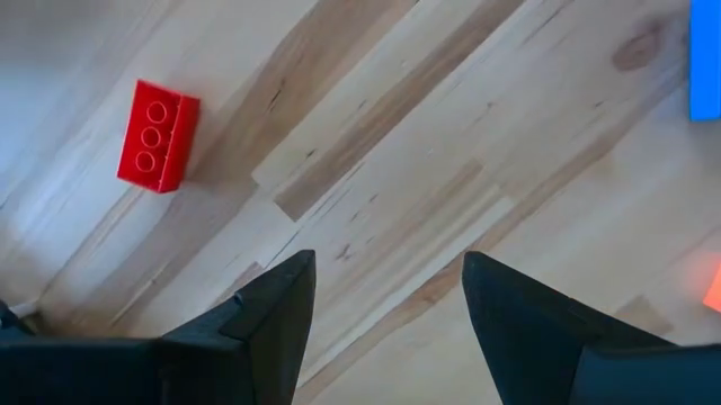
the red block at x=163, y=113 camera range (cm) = 22.8
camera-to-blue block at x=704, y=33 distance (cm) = 19.0
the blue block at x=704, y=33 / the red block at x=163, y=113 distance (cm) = 30.9
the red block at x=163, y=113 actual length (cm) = 6.3
